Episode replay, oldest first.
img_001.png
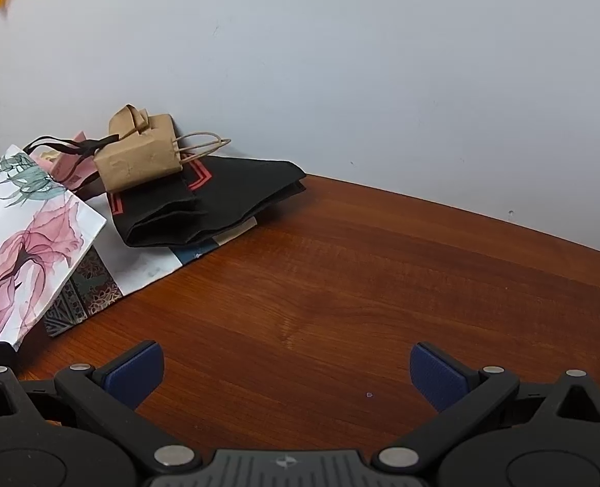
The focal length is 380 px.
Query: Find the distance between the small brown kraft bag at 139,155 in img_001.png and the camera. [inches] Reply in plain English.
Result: Its depth is about 20.0 in.
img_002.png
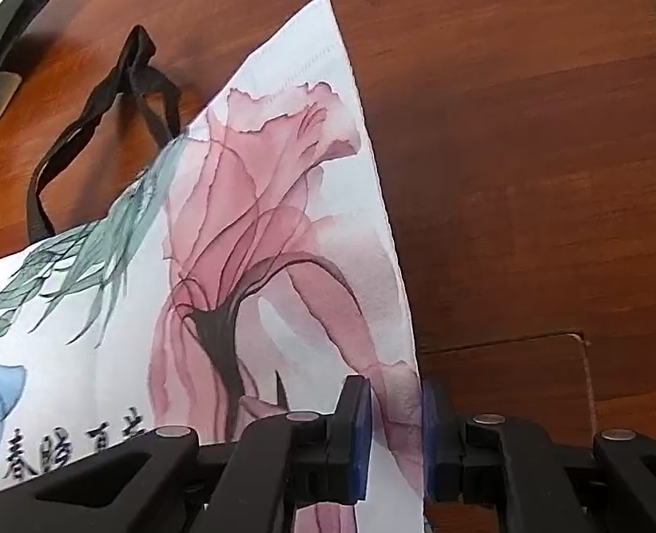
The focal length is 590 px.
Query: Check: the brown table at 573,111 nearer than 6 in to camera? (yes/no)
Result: no
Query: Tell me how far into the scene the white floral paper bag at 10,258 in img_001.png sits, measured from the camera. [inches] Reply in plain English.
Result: About 14.5 in from the camera.
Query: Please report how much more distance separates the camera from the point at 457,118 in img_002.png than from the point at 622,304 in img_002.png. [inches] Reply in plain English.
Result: 2.7 in, approximately.
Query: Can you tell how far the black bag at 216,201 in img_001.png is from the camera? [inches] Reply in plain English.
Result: Around 21.2 in.
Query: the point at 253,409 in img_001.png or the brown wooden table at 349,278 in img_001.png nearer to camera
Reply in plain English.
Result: Should be the point at 253,409 in img_001.png.
